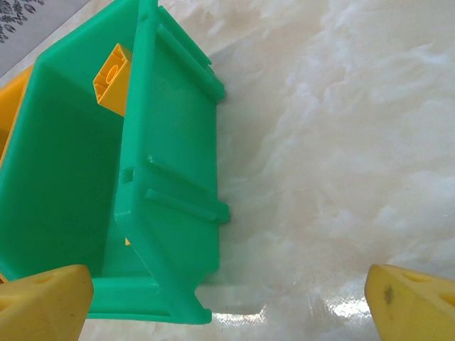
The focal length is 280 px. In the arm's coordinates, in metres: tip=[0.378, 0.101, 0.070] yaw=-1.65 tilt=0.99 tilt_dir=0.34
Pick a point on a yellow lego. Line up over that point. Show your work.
Yellow lego: pixel (111, 82)
Going straight down, the gripper lands at: (292, 284)
Gap right in the picture ≈ -0.072 m
Gap up in the picture ≈ 0.110 m
Picture right, in the arm's axes = (cos(yaw), sin(yaw)) = (cos(-1.65), sin(-1.65)) = (-0.079, -0.997)
Picture up, in the arm's axes = (-sin(yaw), cos(yaw)) = (0.997, -0.079)
Move = gap right · picture right + gap up · picture up = -0.072 · (-0.079, -0.997) + 0.110 · (0.997, -0.079) = (0.115, 0.063) m
Target = tip + move = (0.378, 0.101) + (0.115, 0.063) = (0.493, 0.164) m
Length of the move = √(0.115² + 0.063²) = 0.131 m
Already lined up (within 0.02 m)? 0.131 ≥ 0.02, so no
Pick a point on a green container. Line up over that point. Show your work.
Green container: pixel (92, 179)
Going straight down, the gripper lands at: (292, 284)
Gap right in the picture ≈ -0.141 m
Gap up in the picture ≈ 0.078 m
Picture right, in the arm's axes = (cos(yaw), sin(yaw)) = (cos(-1.65), sin(-1.65)) = (-0.079, -0.997)
Picture up, in the arm's axes = (-sin(yaw), cos(yaw)) = (0.997, -0.079)
Move = gap right · picture right + gap up · picture up = -0.141 · (-0.079, -0.997) + 0.078 · (0.997, -0.079) = (0.089, 0.134) m
Target = tip + move = (0.378, 0.101) + (0.089, 0.134) = (0.467, 0.235) m
Length of the move = √(0.089² + 0.134²) = 0.161 m
Already lined up (within 0.02 m)? 0.161 ≥ 0.02, so no
